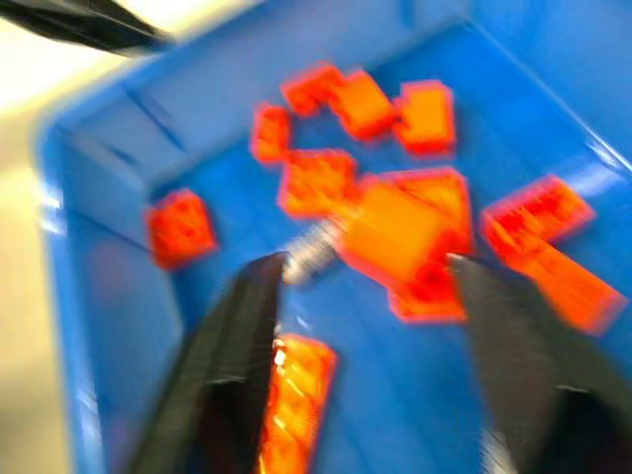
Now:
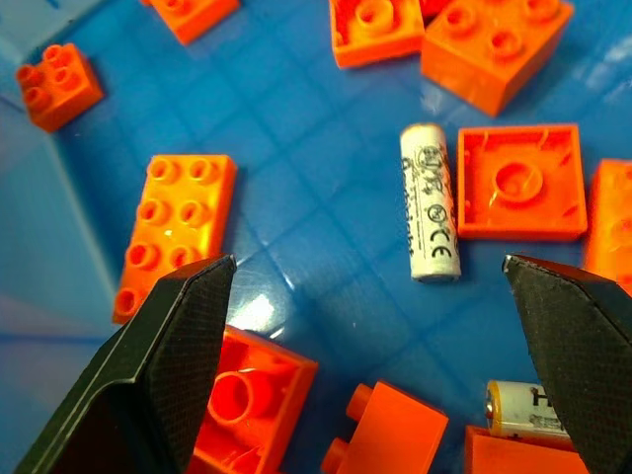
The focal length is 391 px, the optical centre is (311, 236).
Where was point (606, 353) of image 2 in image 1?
on the gripper
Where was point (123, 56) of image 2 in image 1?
[236, 211]
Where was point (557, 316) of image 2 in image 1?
on the gripper
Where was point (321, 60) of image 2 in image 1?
hidden
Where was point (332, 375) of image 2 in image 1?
out of view
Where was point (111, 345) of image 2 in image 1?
on the gripper
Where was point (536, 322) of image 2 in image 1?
on the gripper
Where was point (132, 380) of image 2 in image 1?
on the gripper
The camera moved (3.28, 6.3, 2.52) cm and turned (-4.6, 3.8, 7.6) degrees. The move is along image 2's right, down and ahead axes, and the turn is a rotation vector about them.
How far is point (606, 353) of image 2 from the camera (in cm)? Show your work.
Match in image 1: it moves with the camera, so can't triangulate
Depth by eye ≈ 6.6 cm
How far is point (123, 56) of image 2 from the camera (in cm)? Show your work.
Match in image 1: (236, 211)
Lens distortion: small
Without the rotation = (236, 211) rotated by (4.6, -3.8, -7.6) degrees = (203, 191)
Parallax in y = 191 - 56 = 135 px
Pixels from centre = 191 - 236 = -45 px
Depth = (focal length · move down - pixels from centre · move ahead) / parallax = (391 · 6.3 - (-45) · 2.52) / 135 = (2463.3 - (-113.4)) / 135 = 2576.7 / 135 = 19.1 cm
